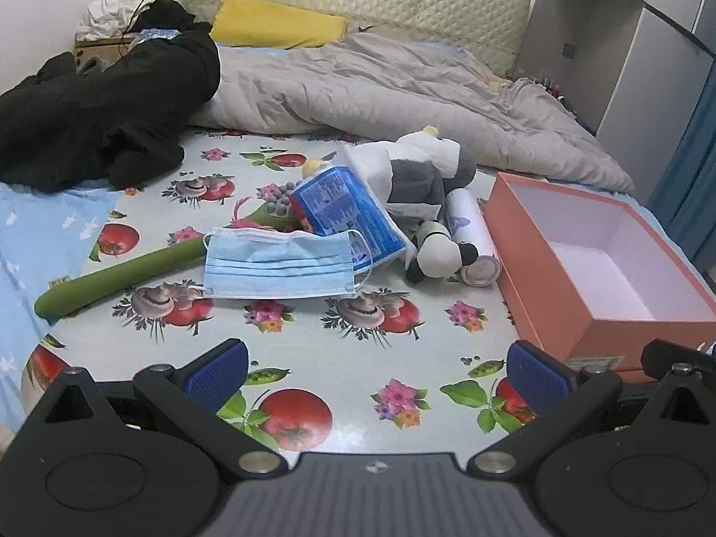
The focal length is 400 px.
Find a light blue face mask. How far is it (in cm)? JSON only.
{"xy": [250, 263], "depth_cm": 47.0}
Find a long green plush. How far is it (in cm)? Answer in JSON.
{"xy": [69, 297], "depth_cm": 36.0}
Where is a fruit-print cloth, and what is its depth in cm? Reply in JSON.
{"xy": [398, 367], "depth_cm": 43.4}
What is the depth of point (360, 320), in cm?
48.4
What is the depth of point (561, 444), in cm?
6.3
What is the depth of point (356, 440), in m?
0.351
